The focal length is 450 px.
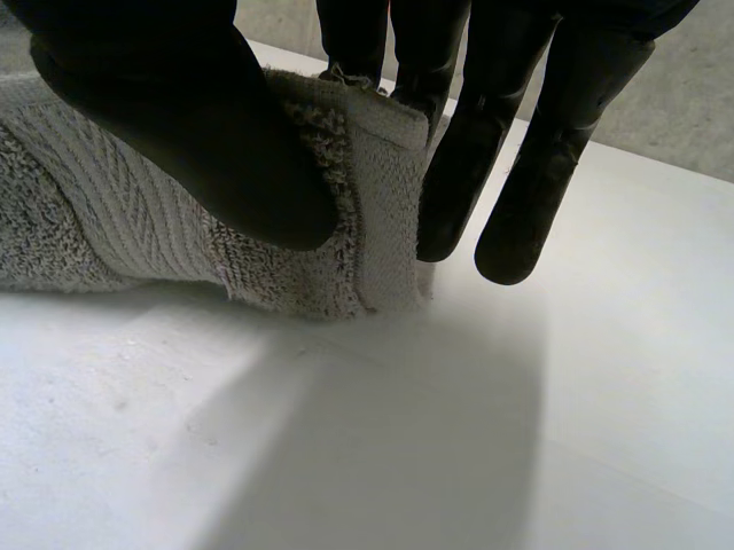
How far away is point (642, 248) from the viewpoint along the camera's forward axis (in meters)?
0.300

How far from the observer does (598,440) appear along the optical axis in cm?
15.3

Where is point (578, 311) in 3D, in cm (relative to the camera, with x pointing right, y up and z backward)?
(10.4, -1.9, -21.6)

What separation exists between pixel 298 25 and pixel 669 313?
627 mm

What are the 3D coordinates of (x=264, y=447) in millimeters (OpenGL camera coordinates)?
(-28, -49, -126)

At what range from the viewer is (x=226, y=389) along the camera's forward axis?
137 mm

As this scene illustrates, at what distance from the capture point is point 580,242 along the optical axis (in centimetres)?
28.4

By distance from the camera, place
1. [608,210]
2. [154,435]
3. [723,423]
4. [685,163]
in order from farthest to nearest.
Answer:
1. [685,163]
2. [608,210]
3. [723,423]
4. [154,435]

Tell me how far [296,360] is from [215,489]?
0.159 feet

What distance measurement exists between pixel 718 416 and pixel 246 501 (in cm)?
18.1

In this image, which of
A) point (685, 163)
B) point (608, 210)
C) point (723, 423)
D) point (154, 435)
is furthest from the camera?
point (685, 163)

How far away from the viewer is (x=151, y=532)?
0.339ft

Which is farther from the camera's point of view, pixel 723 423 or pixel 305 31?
pixel 305 31

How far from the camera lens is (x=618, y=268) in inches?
10.30

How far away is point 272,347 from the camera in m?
0.154

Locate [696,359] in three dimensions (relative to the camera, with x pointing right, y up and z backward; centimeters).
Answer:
(15.3, -4.0, -20.5)

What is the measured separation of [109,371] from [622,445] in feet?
0.552

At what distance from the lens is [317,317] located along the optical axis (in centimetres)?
16.7

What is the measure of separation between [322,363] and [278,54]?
0.611 meters

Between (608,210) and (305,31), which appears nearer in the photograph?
(608,210)

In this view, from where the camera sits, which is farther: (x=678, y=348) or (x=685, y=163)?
(x=685, y=163)

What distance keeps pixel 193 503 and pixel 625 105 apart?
63.4 centimetres

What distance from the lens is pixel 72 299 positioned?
151mm
